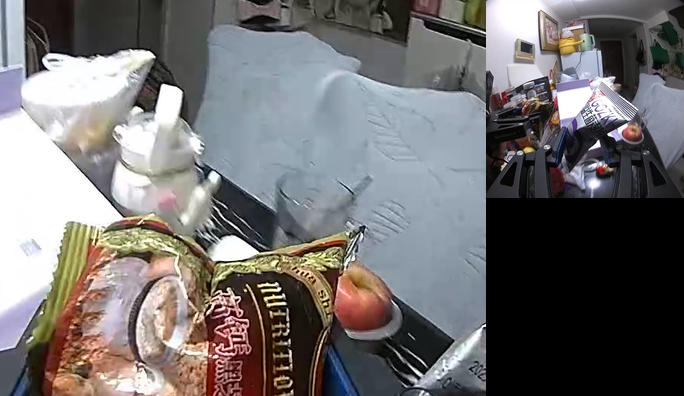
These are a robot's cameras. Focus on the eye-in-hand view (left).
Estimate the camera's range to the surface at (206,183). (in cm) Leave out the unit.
51.7
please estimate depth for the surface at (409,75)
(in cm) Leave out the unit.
177.9
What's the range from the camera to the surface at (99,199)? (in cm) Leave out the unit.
47.1
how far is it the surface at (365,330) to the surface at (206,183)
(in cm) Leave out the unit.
24.1
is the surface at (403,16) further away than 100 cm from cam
yes
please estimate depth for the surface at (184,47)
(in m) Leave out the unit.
2.417
